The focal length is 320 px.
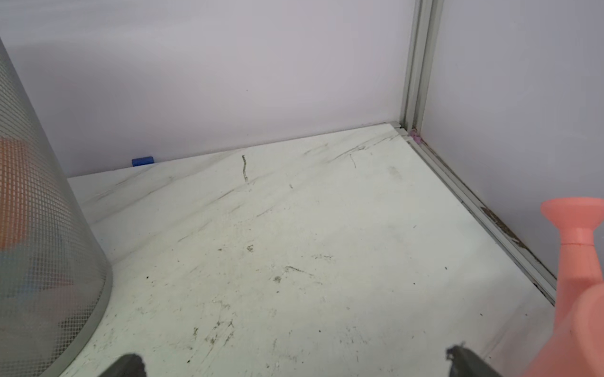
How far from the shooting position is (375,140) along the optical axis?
0.558 metres

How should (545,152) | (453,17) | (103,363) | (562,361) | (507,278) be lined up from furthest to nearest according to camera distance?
1. (453,17)
2. (545,152)
3. (507,278)
4. (103,363)
5. (562,361)

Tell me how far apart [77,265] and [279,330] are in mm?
198

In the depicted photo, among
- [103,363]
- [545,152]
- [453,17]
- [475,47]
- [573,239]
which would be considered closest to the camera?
[573,239]

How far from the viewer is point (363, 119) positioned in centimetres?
62.9

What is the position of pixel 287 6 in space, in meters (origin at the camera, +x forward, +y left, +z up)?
(0.483, 0.024, 0.260)

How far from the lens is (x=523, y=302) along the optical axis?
323mm

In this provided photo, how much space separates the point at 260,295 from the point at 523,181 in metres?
0.355

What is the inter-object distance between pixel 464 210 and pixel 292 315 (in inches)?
10.26

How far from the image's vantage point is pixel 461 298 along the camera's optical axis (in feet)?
1.079

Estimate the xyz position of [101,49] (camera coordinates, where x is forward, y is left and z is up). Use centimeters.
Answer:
(45.7, 29.5, 19.2)

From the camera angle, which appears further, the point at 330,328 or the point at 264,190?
the point at 264,190

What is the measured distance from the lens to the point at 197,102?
0.535 meters

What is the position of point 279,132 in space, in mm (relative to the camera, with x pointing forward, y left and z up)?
(603, 45, 100)

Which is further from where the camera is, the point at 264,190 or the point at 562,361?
the point at 264,190

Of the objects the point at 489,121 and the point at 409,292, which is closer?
the point at 409,292

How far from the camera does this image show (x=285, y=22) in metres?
0.495

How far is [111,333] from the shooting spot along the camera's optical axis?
1.030 ft

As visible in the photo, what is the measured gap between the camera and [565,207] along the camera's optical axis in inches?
9.72

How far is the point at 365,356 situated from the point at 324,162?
0.292 m

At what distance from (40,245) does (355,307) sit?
0.282 metres

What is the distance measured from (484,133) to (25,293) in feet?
1.807

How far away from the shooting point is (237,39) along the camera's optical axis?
49.2cm
